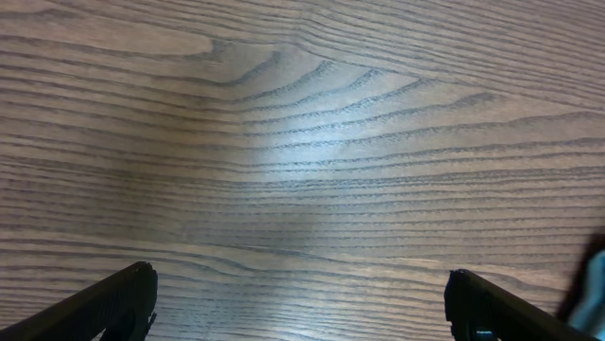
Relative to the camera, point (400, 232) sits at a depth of 20.4 centimeters.
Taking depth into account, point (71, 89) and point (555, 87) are 30.9 centimeters apart.
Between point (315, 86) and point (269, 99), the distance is 2.9 centimeters.
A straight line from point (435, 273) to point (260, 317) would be 12.2 centimeters long.
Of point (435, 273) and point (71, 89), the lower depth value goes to point (71, 89).
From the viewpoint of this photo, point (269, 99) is 18.4 centimeters away.
